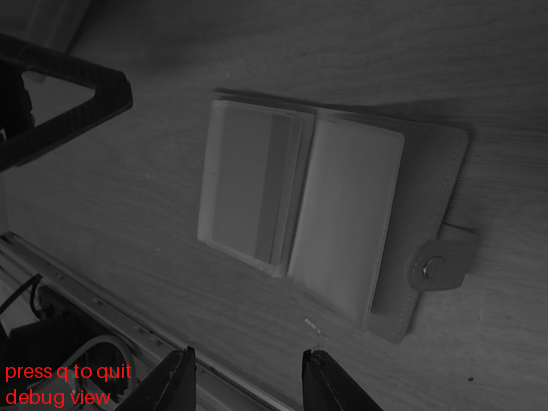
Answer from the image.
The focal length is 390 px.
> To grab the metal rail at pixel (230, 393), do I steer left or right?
Left
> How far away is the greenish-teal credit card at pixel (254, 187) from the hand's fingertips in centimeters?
Approx. 14.5 cm
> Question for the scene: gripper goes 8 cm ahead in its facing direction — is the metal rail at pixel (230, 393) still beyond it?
Yes
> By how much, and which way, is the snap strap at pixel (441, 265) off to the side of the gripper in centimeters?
Right by 7.3 cm
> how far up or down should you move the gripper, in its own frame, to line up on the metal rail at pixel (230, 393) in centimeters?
Down by 17.1 cm
